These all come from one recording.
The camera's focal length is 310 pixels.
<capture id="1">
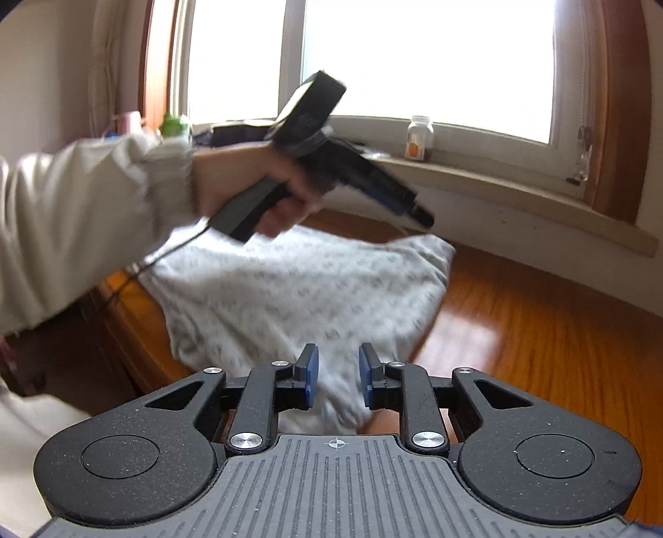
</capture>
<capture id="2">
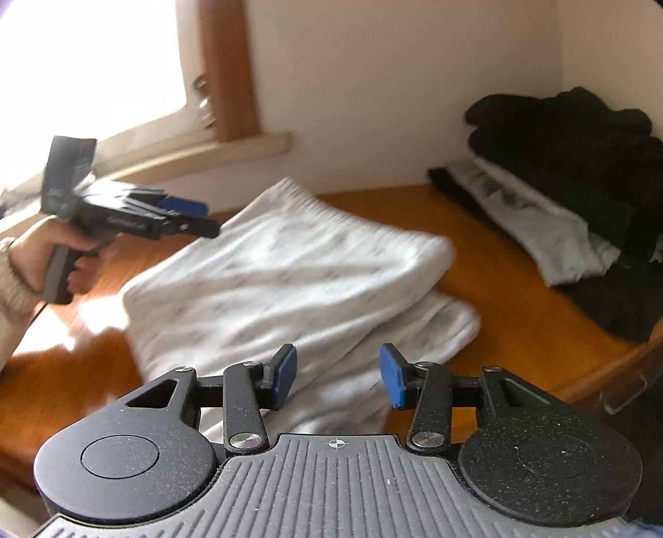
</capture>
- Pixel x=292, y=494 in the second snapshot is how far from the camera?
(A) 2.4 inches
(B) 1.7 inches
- (B) 1.7 inches
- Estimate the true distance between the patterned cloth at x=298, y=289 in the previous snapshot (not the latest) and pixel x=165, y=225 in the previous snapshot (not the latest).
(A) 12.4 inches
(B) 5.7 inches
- (B) 5.7 inches
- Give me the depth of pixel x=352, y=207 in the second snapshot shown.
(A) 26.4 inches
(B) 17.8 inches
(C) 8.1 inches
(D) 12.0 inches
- (B) 17.8 inches
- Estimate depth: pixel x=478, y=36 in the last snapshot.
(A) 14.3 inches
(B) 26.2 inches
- (A) 14.3 inches
